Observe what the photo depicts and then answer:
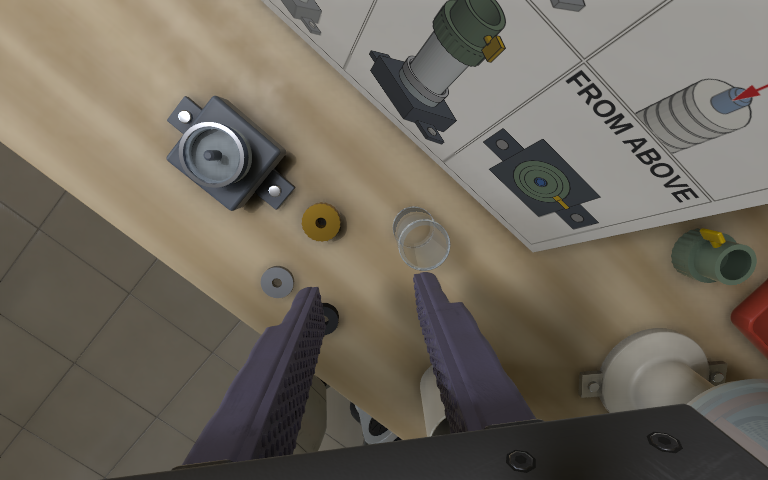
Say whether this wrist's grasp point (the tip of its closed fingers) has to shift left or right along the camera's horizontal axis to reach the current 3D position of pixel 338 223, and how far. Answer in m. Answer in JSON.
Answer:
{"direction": "left", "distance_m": 0.028}

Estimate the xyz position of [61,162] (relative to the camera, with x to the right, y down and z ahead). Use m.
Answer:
(-0.250, -0.060, 0.302)

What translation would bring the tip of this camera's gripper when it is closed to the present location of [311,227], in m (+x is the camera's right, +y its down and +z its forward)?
(-0.049, -0.042, 0.101)

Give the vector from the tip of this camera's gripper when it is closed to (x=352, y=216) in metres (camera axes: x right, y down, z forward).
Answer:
(-0.018, -0.052, 0.115)

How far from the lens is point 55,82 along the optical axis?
28.9cm

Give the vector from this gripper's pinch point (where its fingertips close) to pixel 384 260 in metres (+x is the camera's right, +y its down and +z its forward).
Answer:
(0.008, -0.015, 0.124)

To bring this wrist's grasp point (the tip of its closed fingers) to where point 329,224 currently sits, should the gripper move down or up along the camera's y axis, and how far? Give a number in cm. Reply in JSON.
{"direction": "up", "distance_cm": 4.5}

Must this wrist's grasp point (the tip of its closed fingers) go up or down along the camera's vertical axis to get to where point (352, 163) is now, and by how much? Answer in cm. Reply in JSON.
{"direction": "up", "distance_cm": 9.3}

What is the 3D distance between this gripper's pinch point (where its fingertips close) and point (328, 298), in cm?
13.7

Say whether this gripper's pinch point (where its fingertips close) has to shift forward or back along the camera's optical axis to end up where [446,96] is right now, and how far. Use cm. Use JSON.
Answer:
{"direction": "forward", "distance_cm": 4.2}

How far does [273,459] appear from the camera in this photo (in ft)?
0.236

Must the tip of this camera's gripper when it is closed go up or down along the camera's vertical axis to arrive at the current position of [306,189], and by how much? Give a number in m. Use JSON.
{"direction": "up", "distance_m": 0.073}

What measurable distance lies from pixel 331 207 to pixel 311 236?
28mm

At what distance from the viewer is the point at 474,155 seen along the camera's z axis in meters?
0.276

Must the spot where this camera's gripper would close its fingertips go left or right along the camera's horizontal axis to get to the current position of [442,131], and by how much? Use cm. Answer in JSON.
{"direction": "right", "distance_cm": 4.9}

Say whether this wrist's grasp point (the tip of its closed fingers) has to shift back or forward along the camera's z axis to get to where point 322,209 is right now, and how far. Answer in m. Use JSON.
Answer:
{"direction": "forward", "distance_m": 0.098}

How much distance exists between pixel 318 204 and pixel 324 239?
0.093 feet

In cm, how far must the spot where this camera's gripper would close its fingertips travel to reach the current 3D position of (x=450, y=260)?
14.3

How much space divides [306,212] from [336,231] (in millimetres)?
28

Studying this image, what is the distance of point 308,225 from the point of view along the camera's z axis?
1.005 ft
